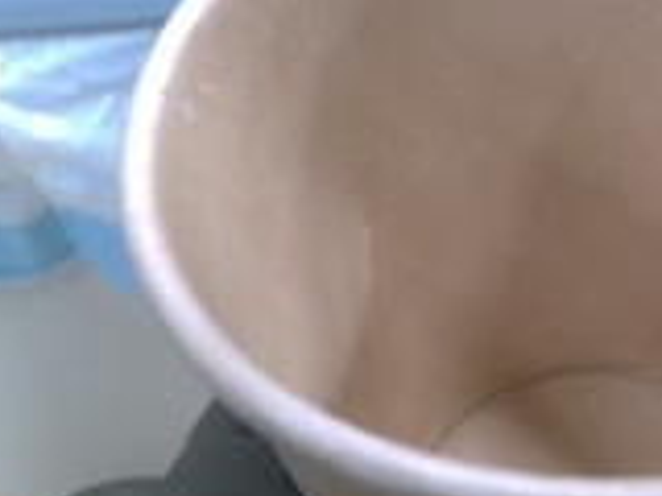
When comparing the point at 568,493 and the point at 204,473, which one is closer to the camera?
the point at 568,493

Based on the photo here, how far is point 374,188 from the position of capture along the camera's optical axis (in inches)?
4.05

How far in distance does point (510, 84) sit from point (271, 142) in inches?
1.29

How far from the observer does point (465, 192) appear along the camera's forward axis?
11.7 centimetres

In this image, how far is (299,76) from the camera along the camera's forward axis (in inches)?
3.48

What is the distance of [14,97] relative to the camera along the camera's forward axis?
0.626 feet

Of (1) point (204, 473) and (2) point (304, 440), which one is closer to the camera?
(2) point (304, 440)

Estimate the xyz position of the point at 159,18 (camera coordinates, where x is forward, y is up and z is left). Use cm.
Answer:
(19.2, 4.6, 3.3)

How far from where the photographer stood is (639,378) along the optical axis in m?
0.151

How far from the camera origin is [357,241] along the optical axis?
0.343 ft

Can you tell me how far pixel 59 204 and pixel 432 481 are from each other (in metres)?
0.176

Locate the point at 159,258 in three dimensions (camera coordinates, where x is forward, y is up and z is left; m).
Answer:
(0.062, -0.001, 0.011)

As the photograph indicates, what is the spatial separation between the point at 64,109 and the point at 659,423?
131 mm

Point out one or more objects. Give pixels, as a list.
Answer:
- cup (630, 250)

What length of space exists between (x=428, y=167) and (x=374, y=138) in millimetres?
13

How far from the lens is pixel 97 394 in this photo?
29.3cm

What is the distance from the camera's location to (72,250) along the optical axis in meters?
0.231
